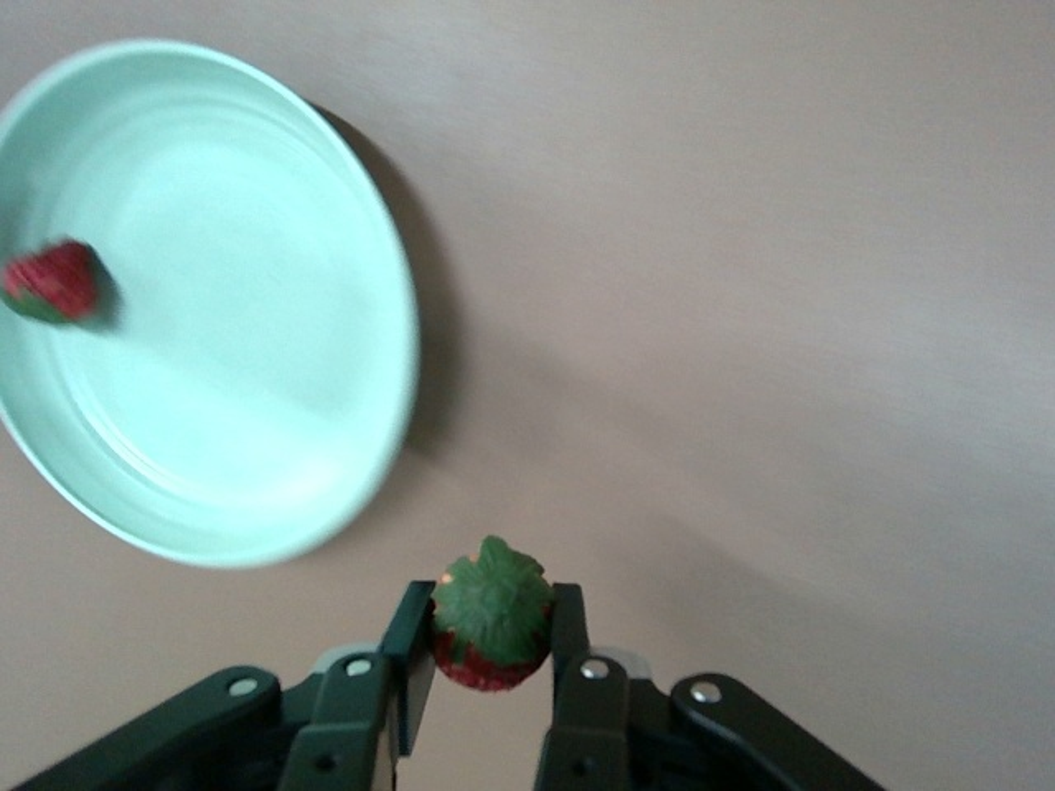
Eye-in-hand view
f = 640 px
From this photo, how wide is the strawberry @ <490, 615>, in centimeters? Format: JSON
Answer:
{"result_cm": 2.7}
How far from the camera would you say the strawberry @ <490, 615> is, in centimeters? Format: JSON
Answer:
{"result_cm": 13.8}
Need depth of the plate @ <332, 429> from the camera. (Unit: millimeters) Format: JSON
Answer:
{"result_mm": 258}
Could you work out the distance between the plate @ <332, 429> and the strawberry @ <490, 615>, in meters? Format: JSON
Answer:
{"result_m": 0.145}
